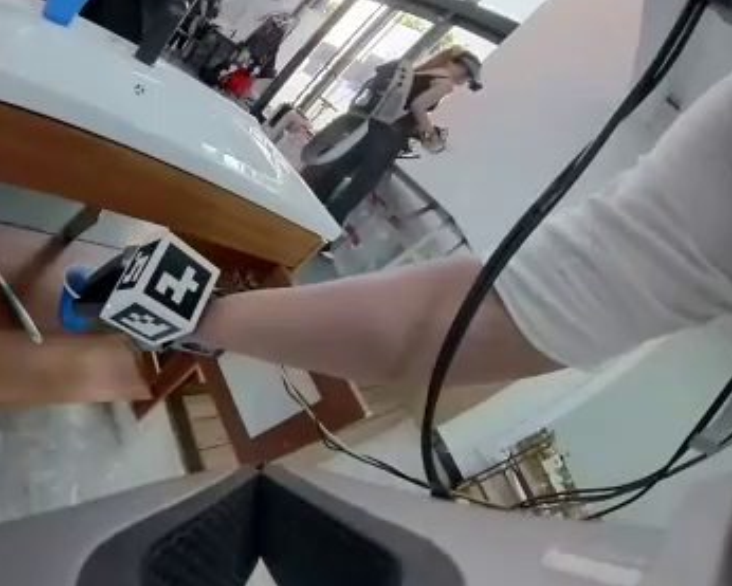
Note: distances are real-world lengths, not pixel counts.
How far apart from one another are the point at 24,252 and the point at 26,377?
12.15 inches

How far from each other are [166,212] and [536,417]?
95.35 inches

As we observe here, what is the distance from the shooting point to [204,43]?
3586mm

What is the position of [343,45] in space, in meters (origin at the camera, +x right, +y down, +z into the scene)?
(-0.085, -3.092, 3.544)

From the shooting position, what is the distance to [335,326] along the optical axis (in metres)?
0.27

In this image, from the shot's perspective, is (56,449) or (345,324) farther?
(56,449)

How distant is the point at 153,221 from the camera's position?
0.29 metres

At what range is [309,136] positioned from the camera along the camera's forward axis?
2.19 metres

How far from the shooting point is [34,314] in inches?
11.99

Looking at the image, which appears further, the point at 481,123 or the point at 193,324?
the point at 481,123

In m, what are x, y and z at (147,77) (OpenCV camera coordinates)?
(-0.319, -0.361, 0.377)

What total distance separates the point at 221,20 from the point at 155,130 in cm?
541.4

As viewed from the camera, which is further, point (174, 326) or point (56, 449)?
point (56, 449)

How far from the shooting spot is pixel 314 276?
5.612ft

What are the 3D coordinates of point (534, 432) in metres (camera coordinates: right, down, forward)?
(1.171, 0.896, 2.061)

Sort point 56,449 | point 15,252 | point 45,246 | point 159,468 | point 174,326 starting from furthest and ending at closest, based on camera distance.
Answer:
1. point 159,468
2. point 56,449
3. point 45,246
4. point 15,252
5. point 174,326

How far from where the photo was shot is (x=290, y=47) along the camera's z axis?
378.0 centimetres

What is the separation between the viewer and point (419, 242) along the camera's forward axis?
2099 millimetres

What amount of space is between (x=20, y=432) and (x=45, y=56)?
783mm

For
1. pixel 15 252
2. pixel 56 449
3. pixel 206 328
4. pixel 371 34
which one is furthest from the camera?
pixel 371 34

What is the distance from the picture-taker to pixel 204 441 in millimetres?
758

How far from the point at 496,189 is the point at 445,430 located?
1766mm

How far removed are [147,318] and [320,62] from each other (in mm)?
4550
